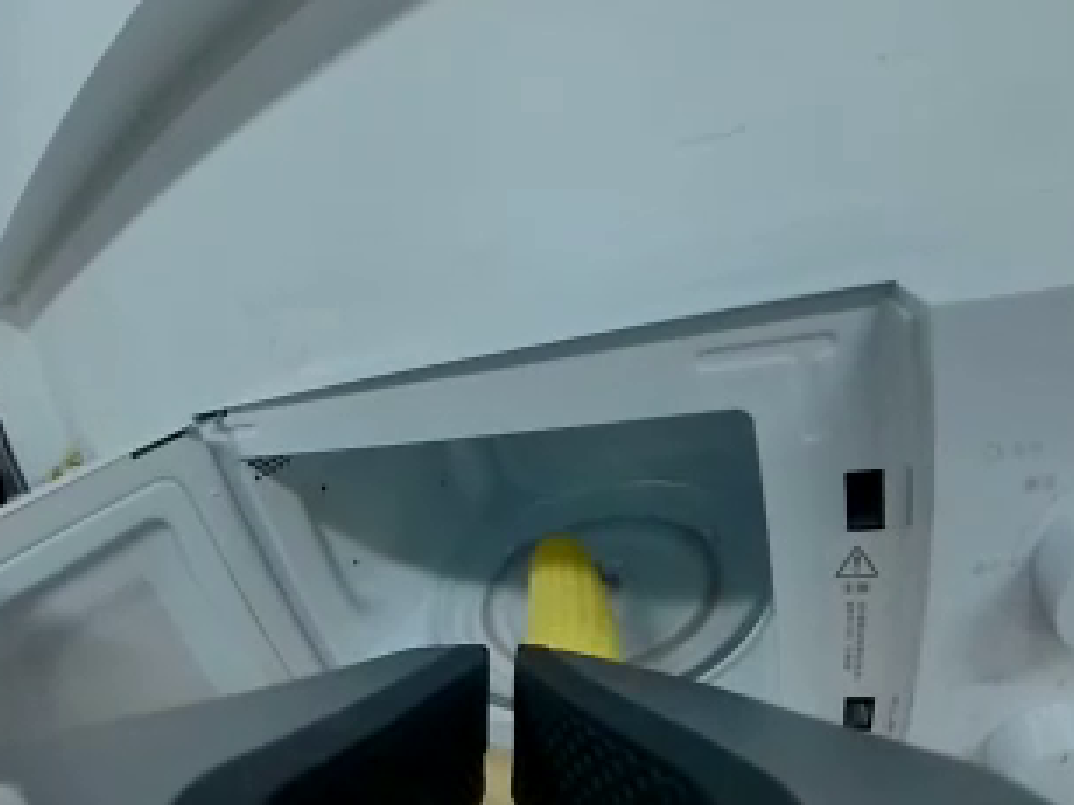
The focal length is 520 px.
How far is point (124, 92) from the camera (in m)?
0.721
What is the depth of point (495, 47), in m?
0.507
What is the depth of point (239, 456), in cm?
29.7
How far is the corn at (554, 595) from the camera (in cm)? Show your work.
Actual size ≈ 5.1 cm
Edge pixels: (525, 594), (609, 599)
Size in the image = √((609 - 525)² + (599 - 594)²) = 84 px
Depth = focal length · actual size / size in the image = 520 · 5.1 / 84 = 31.6 cm
